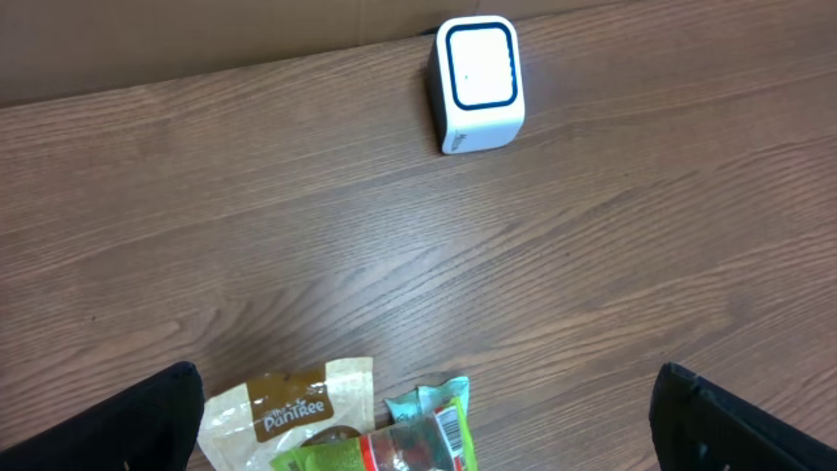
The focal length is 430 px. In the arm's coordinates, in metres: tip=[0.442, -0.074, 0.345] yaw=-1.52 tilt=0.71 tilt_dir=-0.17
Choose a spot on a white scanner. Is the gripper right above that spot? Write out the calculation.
White scanner: at (478, 80)
Going straight down, the gripper lands at: (354, 348)
Error right in the picture ≈ 0.112 m
Error up in the picture ≈ 0.272 m
Picture right, in the arm's axes = (cos(yaw), sin(yaw)) = (cos(-1.52), sin(-1.52)) = (0.051, -0.999)
Picture up, in the arm's axes = (-sin(yaw), cos(yaw)) = (0.999, 0.051)
Move = error right × picture right + error up × picture up = 0.112 × (0.051, -0.999) + 0.272 × (0.999, 0.051) = (0.277, -0.098) m
Target = tip + move = (0.442, -0.074) + (0.277, -0.098) = (0.719, -0.172) m
Distance to move = √(0.277² + (-0.098)²) = 0.294 m
Lined up (within 0.02 m)? 0.294 ≥ 0.02, so no
